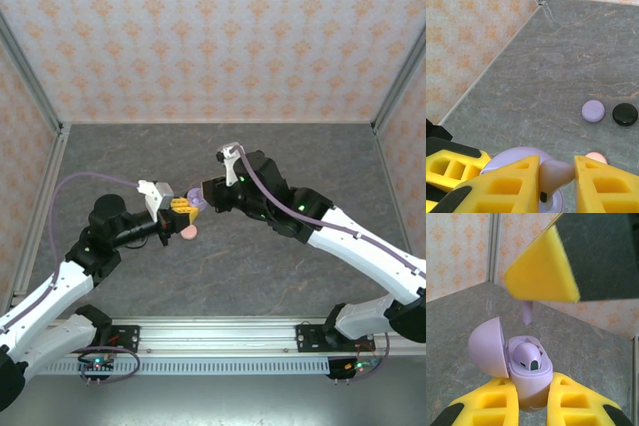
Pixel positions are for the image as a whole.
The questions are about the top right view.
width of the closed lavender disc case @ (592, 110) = 4.9cm
